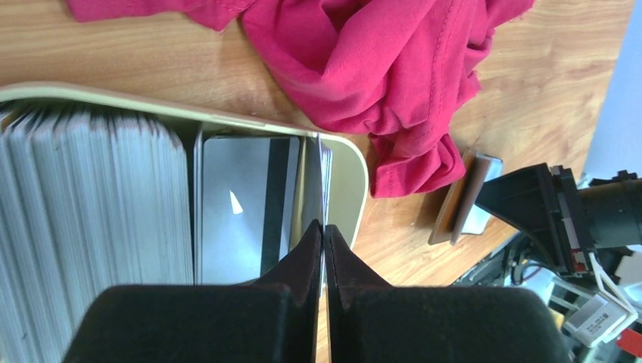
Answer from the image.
* **distance camera to the spot at pixel 428,88 (millimeters):** 177
* **distance camera to the spot at pixel 13,207 (millimeters):** 89
* **distance camera to the spot at pixel 210,69 (millimeters):** 168
* **distance camera to the spot at pixel 149,94 (millimeters):** 154
* **distance camera to the spot at pixel 420,181 (millimeters):** 250
* **distance camera to the spot at pixel 193,25 (millimeters):** 156
